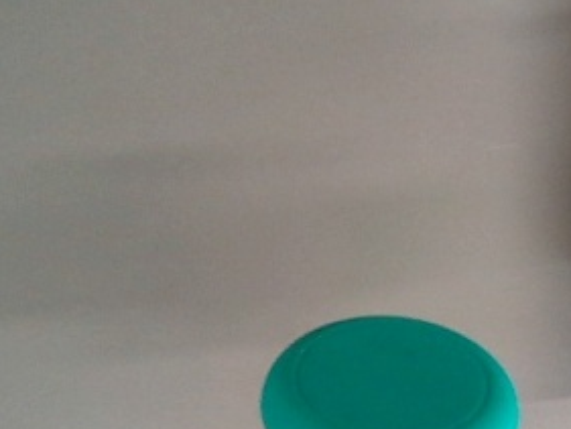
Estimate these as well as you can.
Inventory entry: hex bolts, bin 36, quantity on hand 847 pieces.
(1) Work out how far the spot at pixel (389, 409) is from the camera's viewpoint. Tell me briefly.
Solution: 0.110 meters from the camera.
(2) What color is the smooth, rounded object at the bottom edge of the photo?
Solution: Teal green
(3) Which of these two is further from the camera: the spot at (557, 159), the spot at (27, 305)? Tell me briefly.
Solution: The spot at (27, 305), it's more distant.
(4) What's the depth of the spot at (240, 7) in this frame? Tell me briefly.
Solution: The depth is 0.251 meters.
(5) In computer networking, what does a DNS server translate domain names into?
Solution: IP addresses
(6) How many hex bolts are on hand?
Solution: 847 pieces
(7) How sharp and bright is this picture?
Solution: It is rather soft and grainy, with dim, uneven light on the background.
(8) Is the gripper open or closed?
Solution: Can't tell, no gripper fingers are visible
